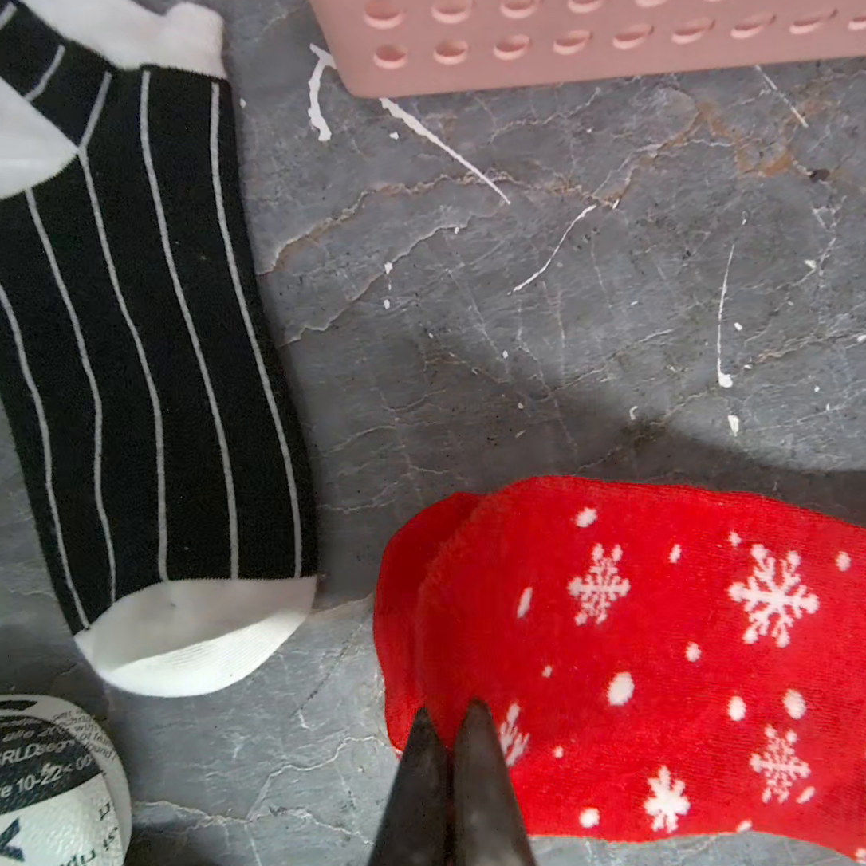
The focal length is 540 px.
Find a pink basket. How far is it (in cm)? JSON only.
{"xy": [450, 33], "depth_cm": 12.6}
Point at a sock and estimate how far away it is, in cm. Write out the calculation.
Pixel: (732, 662)
Endpoints: (783, 834), (844, 524)
Span in pixels = √((844 - 783)² + (834 - 524)²) = 316 px
Real span ≈ 8.2 cm
Distance from the camera = focal length · real span / span in pixels = 540 · 8.2 / 316 = 14.0 cm
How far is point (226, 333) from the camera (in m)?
0.149
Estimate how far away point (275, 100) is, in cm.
15.5
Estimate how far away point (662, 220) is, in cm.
15.7
